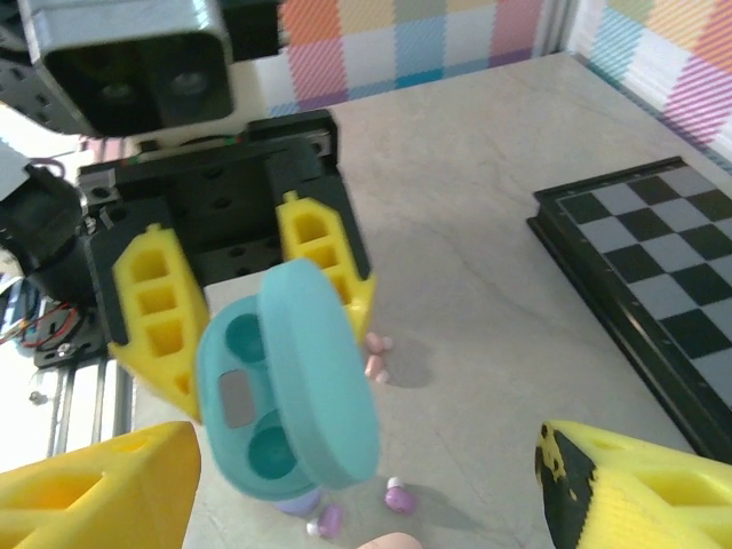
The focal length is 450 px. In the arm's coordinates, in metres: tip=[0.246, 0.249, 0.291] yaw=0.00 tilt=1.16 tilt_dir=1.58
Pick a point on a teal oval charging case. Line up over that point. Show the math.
Teal oval charging case: at (288, 411)
Spot straight below the gripper: (369, 465)
Gap right in the picture ≈ -0.017 m
Gap up in the picture ≈ 0.007 m
Picture right, in the arm's axes = (cos(yaw), sin(yaw)) = (cos(0.00), sin(0.00)) = (1.000, 0.000)
Picture up, in the arm's axes = (-sin(yaw), cos(yaw)) = (0.000, 1.000)
Move = gap right × picture right + gap up × picture up = -0.017 × (1.000, 0.000) + 0.007 × (0.000, 1.000) = (-0.017, 0.007) m
Goal = tip + move = (0.246, 0.249) + (-0.017, 0.007) = (0.229, 0.256) m
Distance to move = √((-0.017)² + 0.007²) = 0.018 m
Lined up to begin with (within 0.02 m)? 0.018 < 0.02, so yes
